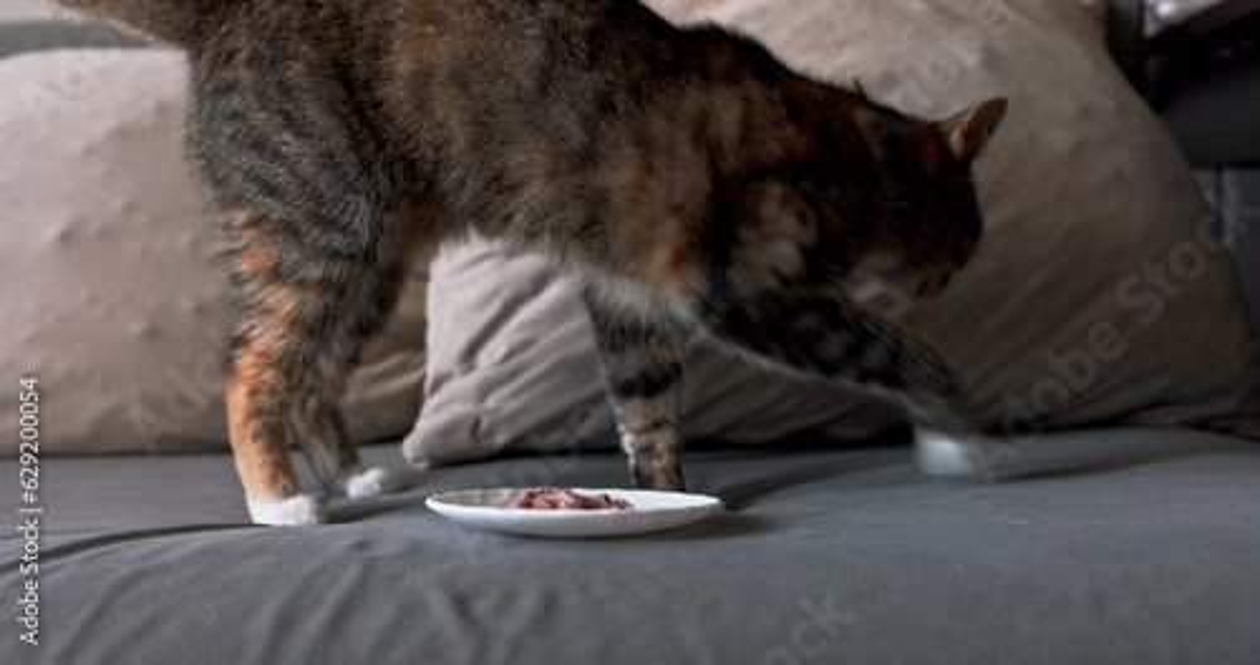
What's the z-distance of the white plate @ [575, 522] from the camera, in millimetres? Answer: 1195 millimetres
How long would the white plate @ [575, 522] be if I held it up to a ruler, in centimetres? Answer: 15.5 centimetres
